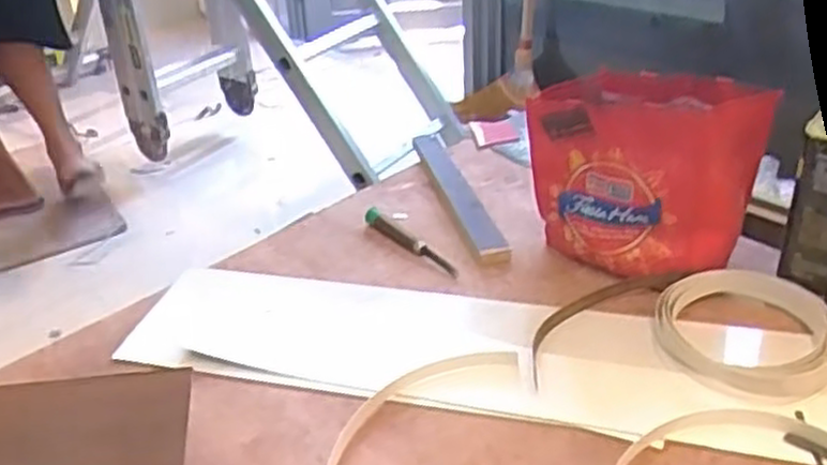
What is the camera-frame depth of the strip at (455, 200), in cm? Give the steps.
Edges: (418, 136), (499, 262)
Physical size across the view ~ 24.0 cm
Size in the image = sqrt((499 - 418)**2 + (262 - 136)**2) = 150 px
Focal length ~ 830 px
Distance from the camera = focal length * physical size / size in the image = 830 * 24.0 / 150 = 132.8 cm
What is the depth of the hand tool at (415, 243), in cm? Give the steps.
Edges: (366, 212), (457, 277)
Physical size across the view ~ 16.5 cm
Size in the image = sqrt((457 - 366)**2 + (277 - 212)**2) = 112 px
Distance from the camera = focal length * physical size / size in the image = 830 * 16.5 / 112 = 122.3 cm
